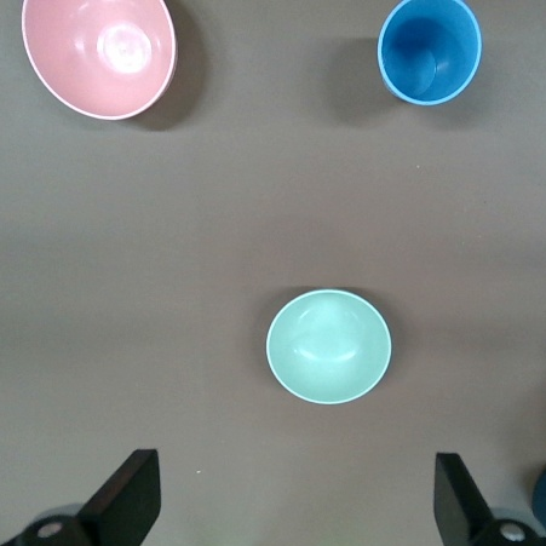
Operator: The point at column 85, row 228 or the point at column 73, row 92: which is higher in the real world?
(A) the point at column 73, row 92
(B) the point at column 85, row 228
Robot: (A) the point at column 73, row 92
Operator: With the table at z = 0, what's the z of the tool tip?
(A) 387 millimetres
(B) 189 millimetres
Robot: (A) 387 millimetres
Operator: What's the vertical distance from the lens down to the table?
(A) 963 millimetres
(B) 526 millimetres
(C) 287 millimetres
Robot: (B) 526 millimetres
